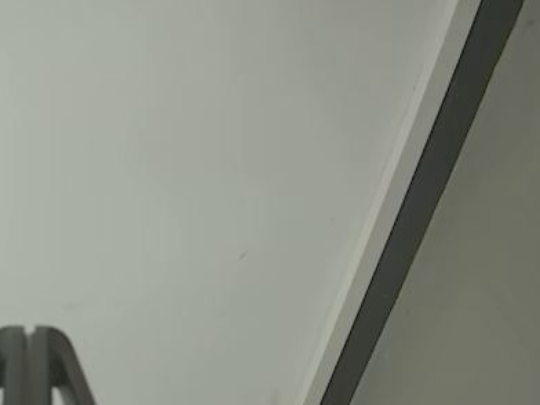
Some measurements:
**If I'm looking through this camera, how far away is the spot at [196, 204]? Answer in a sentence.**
The depth of the spot at [196, 204] is 727 millimeters.

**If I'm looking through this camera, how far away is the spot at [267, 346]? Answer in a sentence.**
The depth of the spot at [267, 346] is 841 millimeters.

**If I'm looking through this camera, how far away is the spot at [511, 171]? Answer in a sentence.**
The depth of the spot at [511, 171] is 755 millimeters.

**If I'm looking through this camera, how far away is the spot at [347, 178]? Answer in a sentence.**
The depth of the spot at [347, 178] is 779 millimeters.

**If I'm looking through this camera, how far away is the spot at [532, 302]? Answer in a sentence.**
The depth of the spot at [532, 302] is 708 millimeters.

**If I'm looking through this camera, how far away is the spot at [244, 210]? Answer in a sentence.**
The depth of the spot at [244, 210] is 750 millimeters.

